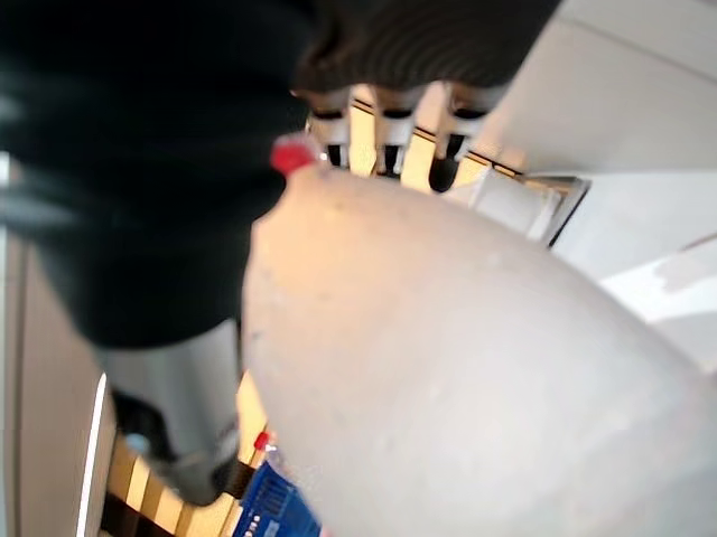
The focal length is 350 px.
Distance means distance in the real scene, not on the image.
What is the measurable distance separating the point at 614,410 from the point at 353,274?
67 mm

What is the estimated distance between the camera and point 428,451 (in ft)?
0.265

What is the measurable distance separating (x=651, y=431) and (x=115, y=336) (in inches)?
4.36

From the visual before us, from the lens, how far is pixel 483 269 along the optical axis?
0.298 feet

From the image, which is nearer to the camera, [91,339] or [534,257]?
[91,339]

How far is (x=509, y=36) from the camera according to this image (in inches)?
2.80

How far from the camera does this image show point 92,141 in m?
0.042

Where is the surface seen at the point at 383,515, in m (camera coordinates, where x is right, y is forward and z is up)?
(0.010, 0.085, -0.055)

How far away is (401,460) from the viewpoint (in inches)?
3.23

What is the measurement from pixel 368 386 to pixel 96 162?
68 mm

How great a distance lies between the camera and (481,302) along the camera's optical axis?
87 mm

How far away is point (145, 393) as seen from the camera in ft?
0.209

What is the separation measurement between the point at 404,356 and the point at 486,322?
2.1 cm

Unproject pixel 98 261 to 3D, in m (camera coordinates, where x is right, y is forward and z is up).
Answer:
(-0.035, 0.050, 0.003)

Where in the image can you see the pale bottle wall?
(471,403)

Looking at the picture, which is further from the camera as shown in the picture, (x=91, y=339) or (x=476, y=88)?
(x=476, y=88)

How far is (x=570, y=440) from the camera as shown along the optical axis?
0.256ft

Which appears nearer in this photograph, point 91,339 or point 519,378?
point 91,339
